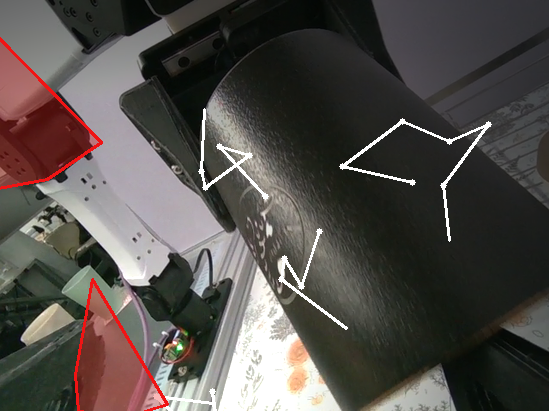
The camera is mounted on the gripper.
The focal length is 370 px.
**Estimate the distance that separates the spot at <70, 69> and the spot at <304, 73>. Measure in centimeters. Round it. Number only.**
29

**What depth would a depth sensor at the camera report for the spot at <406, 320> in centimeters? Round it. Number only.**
8

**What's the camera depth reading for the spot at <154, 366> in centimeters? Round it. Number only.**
63

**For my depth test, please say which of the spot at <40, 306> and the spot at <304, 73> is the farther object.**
spot at <40, 306>

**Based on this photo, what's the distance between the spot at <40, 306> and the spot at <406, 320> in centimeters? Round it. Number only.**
403

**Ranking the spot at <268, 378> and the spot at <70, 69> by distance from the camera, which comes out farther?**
spot at <268, 378>

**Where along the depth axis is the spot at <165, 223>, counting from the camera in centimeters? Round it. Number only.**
93

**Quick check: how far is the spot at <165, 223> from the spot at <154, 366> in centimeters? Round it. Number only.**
38

